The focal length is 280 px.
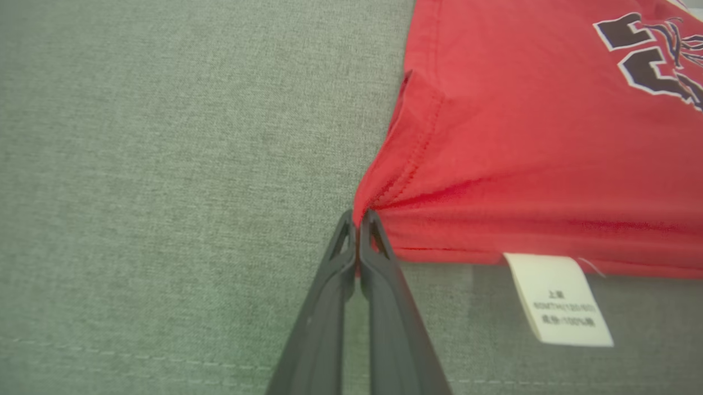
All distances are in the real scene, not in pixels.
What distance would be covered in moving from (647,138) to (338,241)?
0.180m

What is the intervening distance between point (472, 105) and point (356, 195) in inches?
3.40

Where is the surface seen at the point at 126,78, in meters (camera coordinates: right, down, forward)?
(-0.113, -0.060, 0.137)

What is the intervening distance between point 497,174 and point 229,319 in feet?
0.424

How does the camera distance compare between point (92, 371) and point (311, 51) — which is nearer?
point (92, 371)

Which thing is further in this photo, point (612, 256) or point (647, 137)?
point (647, 137)

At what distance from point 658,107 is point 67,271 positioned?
0.998 ft

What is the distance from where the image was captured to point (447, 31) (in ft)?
0.578

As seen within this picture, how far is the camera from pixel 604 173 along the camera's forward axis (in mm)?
130

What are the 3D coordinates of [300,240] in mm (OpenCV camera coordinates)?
(-20, 17, 108)

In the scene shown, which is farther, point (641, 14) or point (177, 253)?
point (641, 14)

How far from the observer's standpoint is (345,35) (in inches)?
6.50

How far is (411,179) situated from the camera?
0.122 m

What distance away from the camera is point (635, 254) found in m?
0.113

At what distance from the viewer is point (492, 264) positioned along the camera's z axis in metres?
0.110

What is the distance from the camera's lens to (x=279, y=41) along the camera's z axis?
6.23 inches

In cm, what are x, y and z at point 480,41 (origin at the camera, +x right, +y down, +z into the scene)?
(8.1, -9.8, 17.3)

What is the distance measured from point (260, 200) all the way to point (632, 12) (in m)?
0.300

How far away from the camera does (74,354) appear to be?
87 mm

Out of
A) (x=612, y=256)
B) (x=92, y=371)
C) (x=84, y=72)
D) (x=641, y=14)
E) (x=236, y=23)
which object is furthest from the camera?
(x=641, y=14)

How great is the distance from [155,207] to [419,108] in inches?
4.99

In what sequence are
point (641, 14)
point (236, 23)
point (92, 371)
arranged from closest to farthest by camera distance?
point (92, 371)
point (236, 23)
point (641, 14)

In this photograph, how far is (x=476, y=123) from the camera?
5.59 inches
